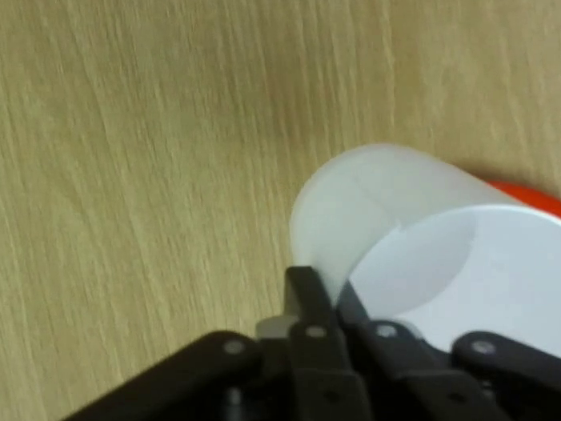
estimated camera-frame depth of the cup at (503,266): 19.5 cm
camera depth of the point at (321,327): 13.0 cm
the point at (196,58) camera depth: 28.5 cm
